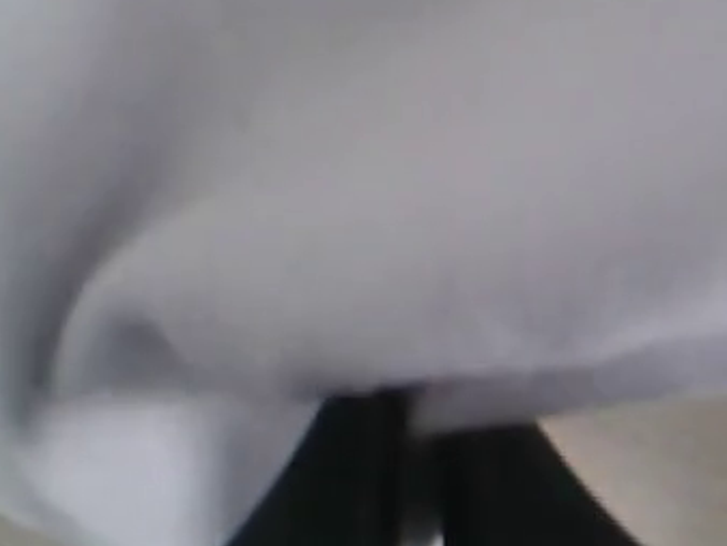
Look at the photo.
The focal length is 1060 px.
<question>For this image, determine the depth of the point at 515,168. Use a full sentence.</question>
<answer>From the lens, the point at 515,168 is about 102 mm away.</answer>
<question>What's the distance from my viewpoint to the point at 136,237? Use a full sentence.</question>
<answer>The estimated depth of the point at 136,237 from the camera is 134 mm.</answer>
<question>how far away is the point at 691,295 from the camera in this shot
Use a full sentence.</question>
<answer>The point at 691,295 is at a depth of 102 mm.</answer>
